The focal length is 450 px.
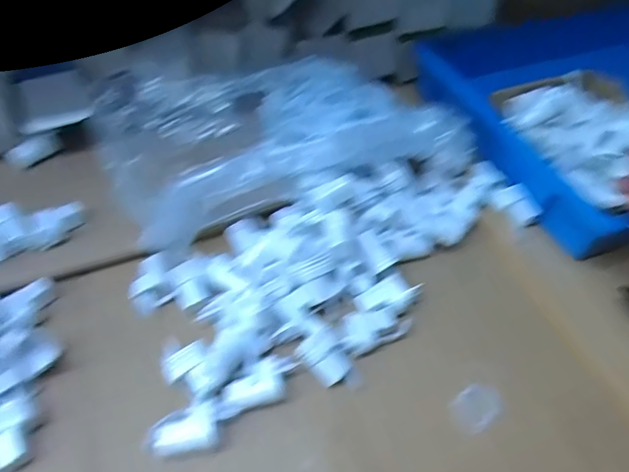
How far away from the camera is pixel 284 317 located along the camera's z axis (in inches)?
16.35

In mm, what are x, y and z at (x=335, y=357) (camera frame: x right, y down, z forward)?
(18, 107, 402)

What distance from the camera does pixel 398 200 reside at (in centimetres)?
49.9

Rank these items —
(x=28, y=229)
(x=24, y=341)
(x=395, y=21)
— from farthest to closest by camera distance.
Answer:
(x=395, y=21)
(x=28, y=229)
(x=24, y=341)

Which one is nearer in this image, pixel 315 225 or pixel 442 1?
pixel 315 225

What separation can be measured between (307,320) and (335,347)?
3.4 cm

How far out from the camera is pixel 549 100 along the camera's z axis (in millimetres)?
538

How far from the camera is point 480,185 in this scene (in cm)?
52.9

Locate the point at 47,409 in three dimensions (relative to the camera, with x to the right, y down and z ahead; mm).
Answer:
(-225, 146, 380)

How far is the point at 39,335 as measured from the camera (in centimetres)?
39.0

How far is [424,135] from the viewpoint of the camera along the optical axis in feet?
1.610

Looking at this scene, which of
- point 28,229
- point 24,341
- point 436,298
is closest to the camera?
point 24,341

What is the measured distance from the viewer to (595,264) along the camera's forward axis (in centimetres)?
47.5

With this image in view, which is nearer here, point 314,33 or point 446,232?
point 446,232

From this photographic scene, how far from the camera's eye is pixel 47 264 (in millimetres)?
489

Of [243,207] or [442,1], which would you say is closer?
[243,207]

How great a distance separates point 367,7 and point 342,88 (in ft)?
0.514

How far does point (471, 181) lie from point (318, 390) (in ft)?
1.000

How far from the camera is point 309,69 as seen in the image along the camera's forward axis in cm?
52.8

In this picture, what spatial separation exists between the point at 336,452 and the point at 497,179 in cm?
34.5

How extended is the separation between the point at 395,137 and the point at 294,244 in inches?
6.48

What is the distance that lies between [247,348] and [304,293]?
0.078 meters

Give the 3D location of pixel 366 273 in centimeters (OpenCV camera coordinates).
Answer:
(5.2, 3.8, 45.3)
